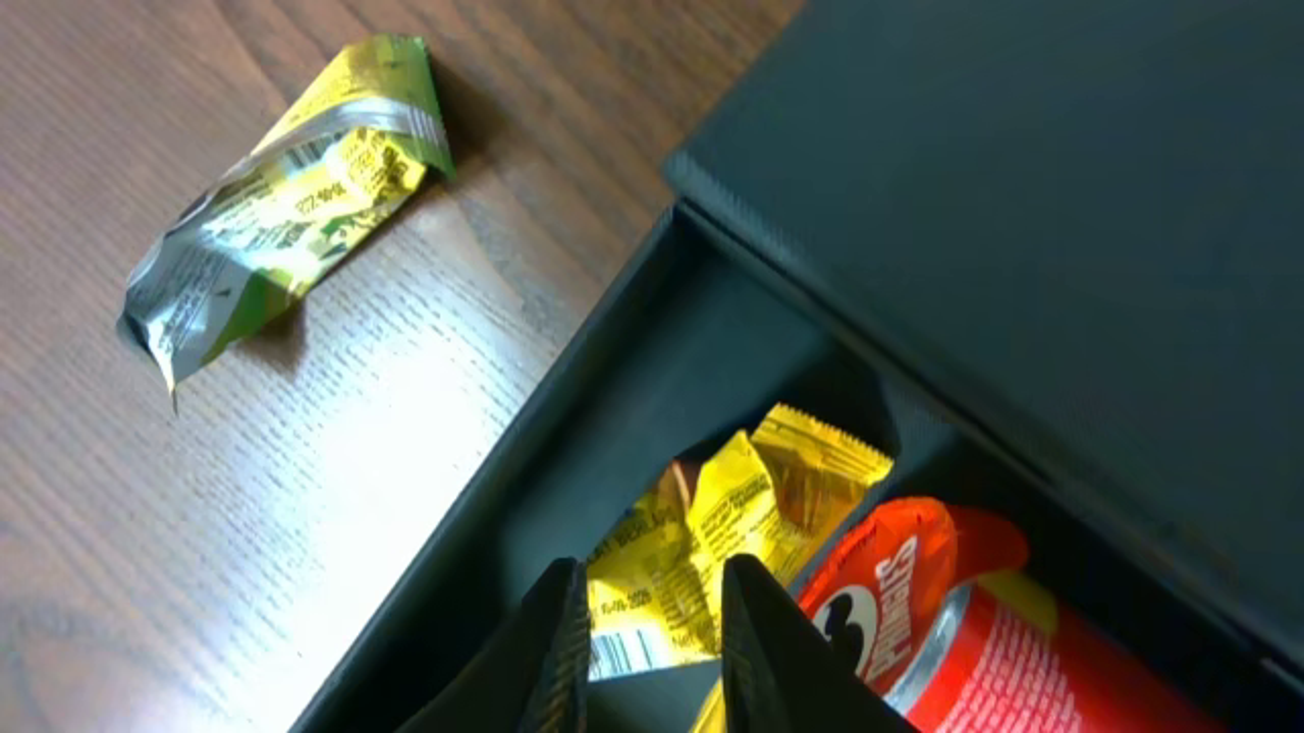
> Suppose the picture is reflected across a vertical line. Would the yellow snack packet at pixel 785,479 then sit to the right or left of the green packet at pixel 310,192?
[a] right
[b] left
[b] left
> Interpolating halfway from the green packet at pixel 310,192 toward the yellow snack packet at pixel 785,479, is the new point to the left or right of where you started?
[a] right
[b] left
[a] right
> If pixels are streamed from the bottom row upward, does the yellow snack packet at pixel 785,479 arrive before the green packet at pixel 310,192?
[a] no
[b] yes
[b] yes
